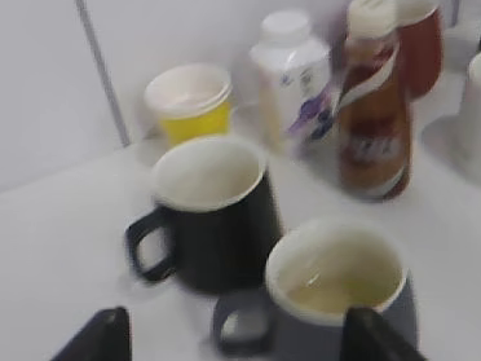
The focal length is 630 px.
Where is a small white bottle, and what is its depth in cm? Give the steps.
Position in the image: (290, 57)
Opposite edges: (283, 12), (305, 143)
Size in the image = √((305 - 283)² + (143 - 12)²) = 133 px
Real size ≈ 11.6 cm
Distance from the camera = focal length × real size / size in the image = 630 × 11.6 / 133 = 54.9 cm
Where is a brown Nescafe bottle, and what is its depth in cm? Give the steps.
Position in the image: (374, 111)
Opposite edges: (342, 95), (404, 95)
Size in the image = 404 - 342 = 62 px
Real size ≈ 4.4 cm
Distance from the camera = focal length × real size / size in the image = 630 × 4.4 / 62 = 44.7 cm
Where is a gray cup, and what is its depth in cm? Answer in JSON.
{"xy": [330, 258], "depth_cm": 39.8}
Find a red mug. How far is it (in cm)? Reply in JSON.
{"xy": [419, 18], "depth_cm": 57.6}
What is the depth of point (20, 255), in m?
0.527
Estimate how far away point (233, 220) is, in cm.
41.7
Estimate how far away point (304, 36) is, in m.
0.525
